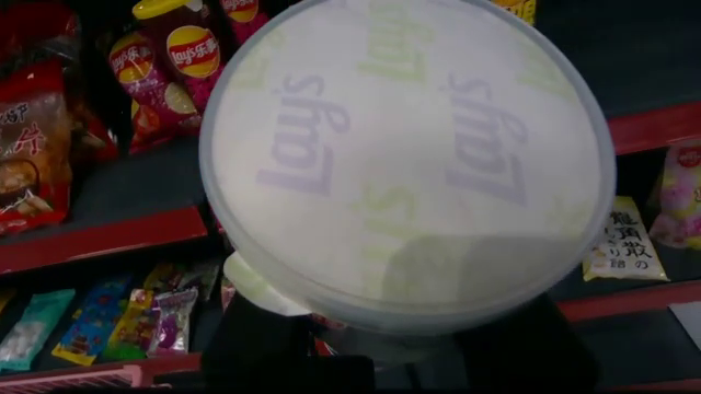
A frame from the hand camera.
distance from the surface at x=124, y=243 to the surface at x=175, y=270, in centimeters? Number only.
53.7
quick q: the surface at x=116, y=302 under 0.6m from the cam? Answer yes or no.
No
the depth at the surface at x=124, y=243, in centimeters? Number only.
46.1
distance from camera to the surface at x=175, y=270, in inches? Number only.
37.5
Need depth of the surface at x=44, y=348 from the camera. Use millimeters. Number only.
879
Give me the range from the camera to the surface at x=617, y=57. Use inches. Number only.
16.8
